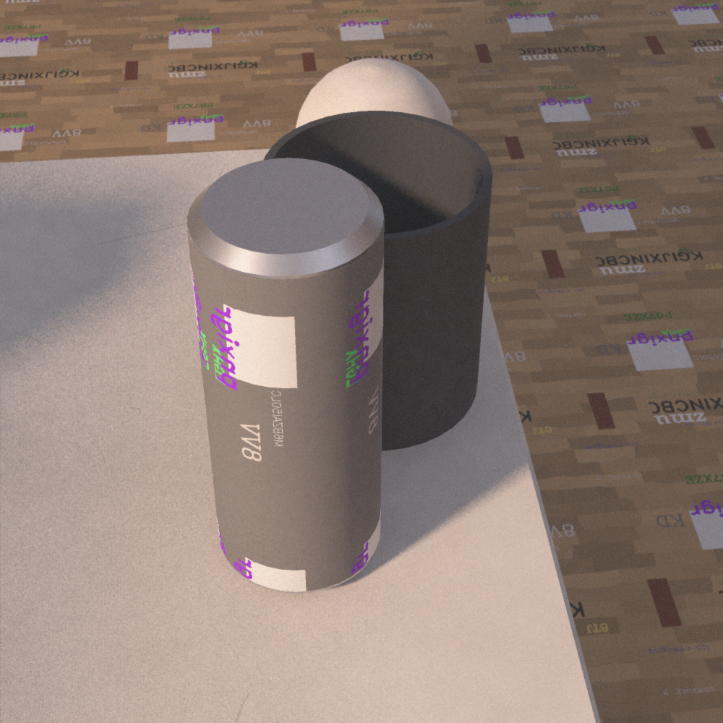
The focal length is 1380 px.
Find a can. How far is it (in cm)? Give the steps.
Pixel: (292, 368)
Edge pixels: (202, 375), (382, 375)
Apparent size = 382 - 202 = 180 px
True size ≈ 5.1 cm
Distance from the camera = focal length * true size / apparent size = 1380 * 5.1 / 180 = 39.1 cm
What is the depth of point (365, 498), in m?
0.42
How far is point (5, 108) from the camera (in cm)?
212.2
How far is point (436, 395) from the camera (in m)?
0.48
